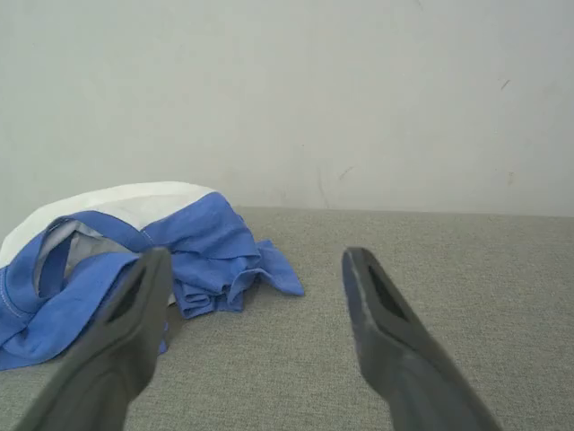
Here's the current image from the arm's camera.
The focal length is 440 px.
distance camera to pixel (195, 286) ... 36 cm
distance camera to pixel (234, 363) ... 31 cm
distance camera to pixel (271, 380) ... 30 cm
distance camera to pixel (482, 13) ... 53 cm
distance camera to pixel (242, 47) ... 60 cm
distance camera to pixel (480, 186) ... 64 cm
